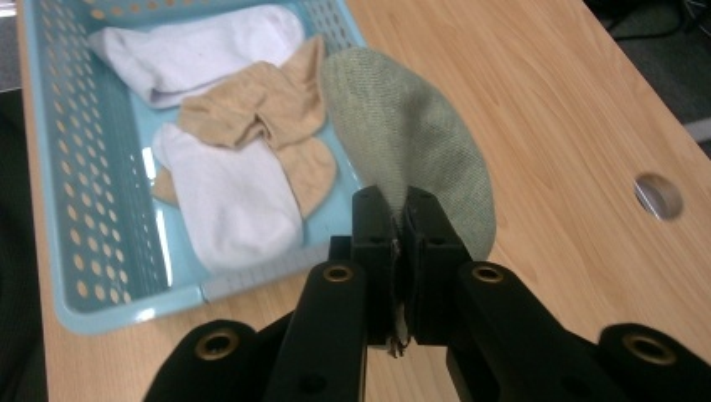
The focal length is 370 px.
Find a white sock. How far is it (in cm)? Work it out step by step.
Location: (171, 62)
Edge pixels: (117, 70), (299, 44)
Span in pixels = sqrt((299 - 117)^2 + (70 - 44)^2) = 184 px
Physical span: about 15.8 cm
Distance = focal length * physical span / span in pixels = 370 * 15.8 / 184 = 31.8 cm
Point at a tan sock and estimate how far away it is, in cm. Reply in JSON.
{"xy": [265, 104], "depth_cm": 31.2}
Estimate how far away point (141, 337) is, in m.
0.246
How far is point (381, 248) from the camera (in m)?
0.075
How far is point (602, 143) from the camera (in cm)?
36.5
